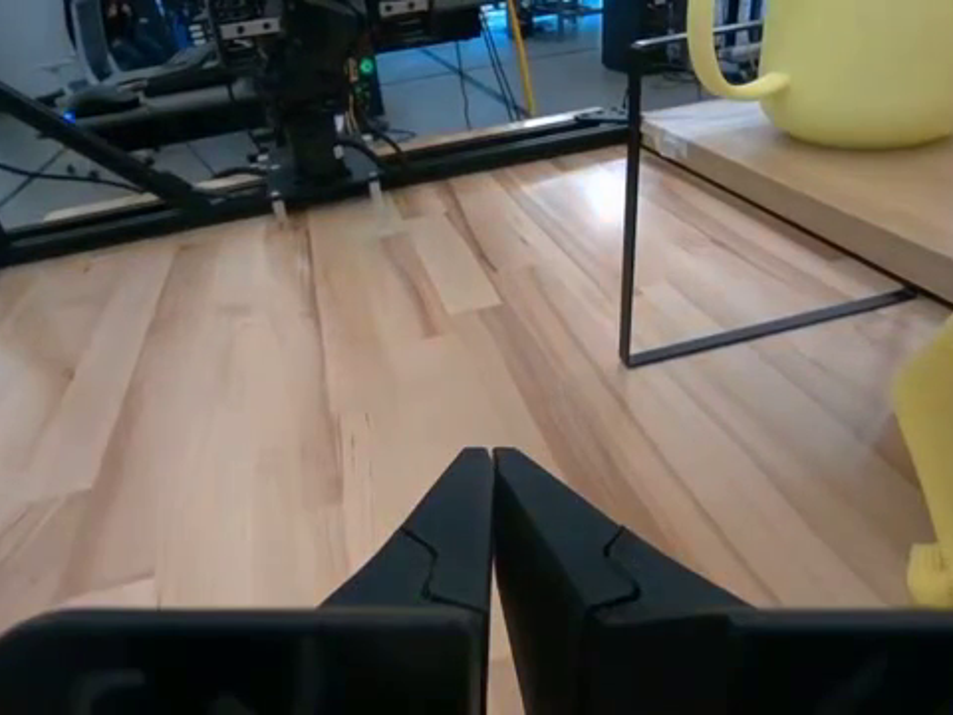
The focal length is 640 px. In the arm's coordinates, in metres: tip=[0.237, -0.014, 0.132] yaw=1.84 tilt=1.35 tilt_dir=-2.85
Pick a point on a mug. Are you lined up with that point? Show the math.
Mug: pixel (888, 70)
Going straight down, the gripper lands: below the image
Error right in the image ≈ 0.146 m
Error up in the image ≈ 0.152 m
Image right, in the arm's axes = (cos(yaw), sin(yaw)) = (cos(1.84), sin(1.84)) = (-0.266, 0.964)
Image up, in the arm's axes = (-sin(yaw), cos(yaw)) = (-0.964, -0.266)
Move = error right × image right + error up × image up = 0.146 × (-0.266, 0.964) + 0.152 × (-0.964, -0.266) = (-0.185, 0.100) m
Target = tip + move = (0.237, -0.014) + (-0.185, 0.100) = (0.052, 0.086) m
Distance to move = √((-0.185)² + 0.100²) = 0.210 m
Lined up (within 0.02 m)? 0.210 ≥ 0.02, so no
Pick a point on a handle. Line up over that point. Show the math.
Handle: pixel (773, 80)
Going straight down, the gripper lands: below the image
Error right in the image ≈ 0.117 m
Error up in the image ≈ 0.171 m
Image right, in the arm's axes = (cos(yaw), sin(yaw)) = (cos(1.84), sin(1.84)) = (-0.266, 0.964)
Image up, in the arm's axes = (-sin(yaw), cos(yaw)) = (-0.964, -0.266)
Move = error right × image right + error up × image up = 0.117 × (-0.266, 0.964) + 0.171 × (-0.964, -0.266) = (-0.196, 0.067) m
Target = tip + move = (0.237, -0.014) + (-0.196, 0.067) = (0.041, 0.053) m
Distance to move = √((-0.196)² + 0.067²) = 0.207 m
Already lined up (within 0.02 m)? 0.207 ≥ 0.02, so no
